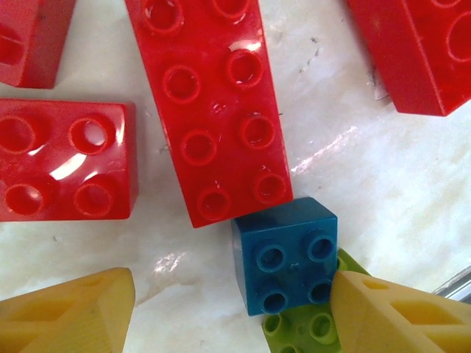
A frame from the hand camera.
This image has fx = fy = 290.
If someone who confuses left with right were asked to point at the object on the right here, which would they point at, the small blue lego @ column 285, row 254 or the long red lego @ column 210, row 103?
the long red lego
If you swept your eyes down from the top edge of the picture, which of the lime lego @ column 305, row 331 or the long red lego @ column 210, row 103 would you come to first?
the long red lego
